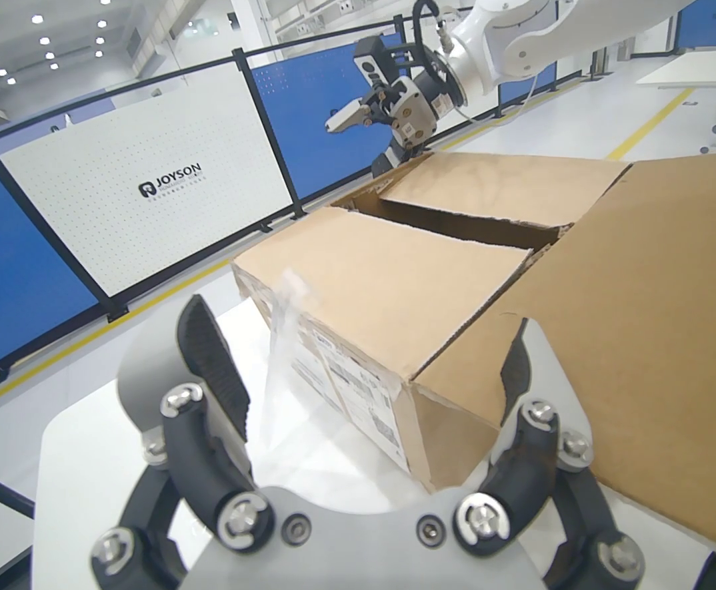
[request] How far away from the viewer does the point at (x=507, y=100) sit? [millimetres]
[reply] It's roughly 3817 millimetres from the lens.
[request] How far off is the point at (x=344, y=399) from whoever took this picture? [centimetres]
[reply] Roughly 26.1 centimetres from the viewpoint.
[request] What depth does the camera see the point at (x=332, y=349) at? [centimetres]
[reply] 20.0 centimetres.
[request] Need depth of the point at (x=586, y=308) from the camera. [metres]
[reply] The camera is 0.137 metres from the point at (x=586, y=308).
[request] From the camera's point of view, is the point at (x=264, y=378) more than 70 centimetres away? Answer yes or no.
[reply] No.
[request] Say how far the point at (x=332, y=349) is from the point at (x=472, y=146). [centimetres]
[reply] About 338.5 centimetres, straight-line.
